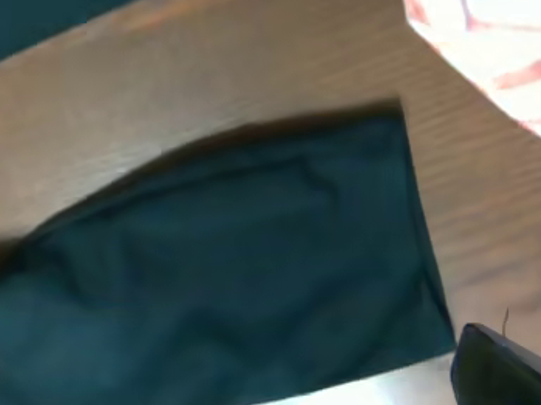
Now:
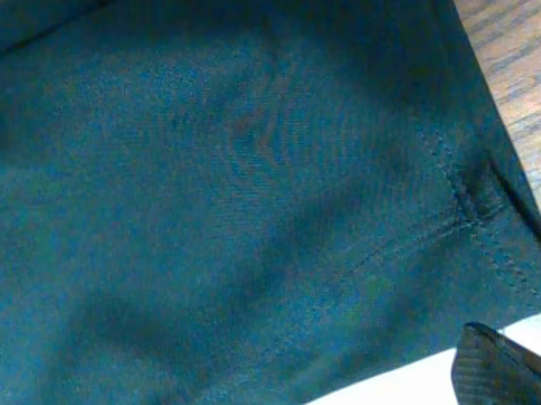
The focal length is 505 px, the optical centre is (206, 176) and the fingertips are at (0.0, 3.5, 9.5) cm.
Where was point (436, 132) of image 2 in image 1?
[402, 253]
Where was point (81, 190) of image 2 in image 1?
[220, 244]
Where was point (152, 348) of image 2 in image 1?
[229, 345]
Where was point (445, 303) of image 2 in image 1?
[395, 345]
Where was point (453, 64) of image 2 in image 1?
[413, 223]
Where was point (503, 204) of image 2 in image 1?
[429, 297]
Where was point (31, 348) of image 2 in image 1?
[156, 330]
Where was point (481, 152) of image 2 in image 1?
[422, 268]
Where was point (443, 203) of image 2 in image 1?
[401, 290]
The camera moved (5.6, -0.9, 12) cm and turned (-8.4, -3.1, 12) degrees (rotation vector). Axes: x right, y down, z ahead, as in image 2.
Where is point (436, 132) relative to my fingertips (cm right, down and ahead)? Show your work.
Same point in image 1: (402, 253)
Lens distortion: small
With the camera's turn undone = (402, 253) rotated by (8.4, 3.1, -12) degrees = (437, 134)
Parallax in y = 134 - 132 = 2 px, too small to triangulate
Depth ≈ 11.6 cm
Right of the camera = (x - centre x) * depth / focal length = (436 - 206) * 11.6 / 505 = 5.3 cm
Down from the camera = (y - centre y) * depth / focal length = (132 - 176) * 11.6 / 505 = -1.0 cm
Offset = (right, down, depth) - fingertips = (5.3, -1.0, 11.6) - (0.0, 3.5, 9.5) = (5.3, -4.5, 2.1) cm
Is that point where the fingertips would close? no
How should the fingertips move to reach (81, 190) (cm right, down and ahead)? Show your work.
Same point in image 1: (220, 244)
Lens distortion: small
With the camera's turn undone = (220, 244) rotated by (8.4, 3.1, -12) degrees = (253, 163)
Parallax in x = 253 - 81 = 172 px
Pixels from centre = 253 - 206 = 47 px
Depth = (focal length * move right - pixels from centre * move ahead) / parallax = (505 * 5.6 - 47 * 12) / 172 = (2828 - 564) / 172 = 2264 / 172 = 13.2 cm
Right of the camera = (x - centre x) * depth / focal length = (81 - 206) * 13.2 / 505 = -3.3 cm
Down from the camera = (y - centre y) * depth / focal length = (190 - 176) * 13.2 / 505 = 0.4 cm
Offset = (right, down, depth) - fingertips = (-3.3, 0.4, 13.2) - (0.0, 3.5, 9.5) = (-3.3, -3.1, 3.7) cm
Is that point where the fingertips would close? no
